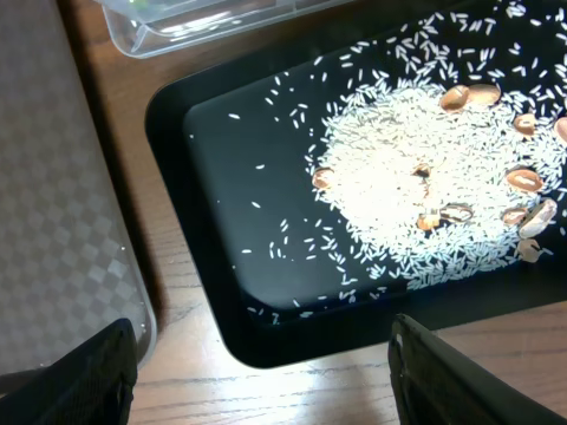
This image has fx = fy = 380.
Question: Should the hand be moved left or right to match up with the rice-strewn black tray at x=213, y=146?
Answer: Left, as far as I can tell.

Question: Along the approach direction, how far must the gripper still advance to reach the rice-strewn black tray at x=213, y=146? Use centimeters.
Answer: It's 18.4 cm.

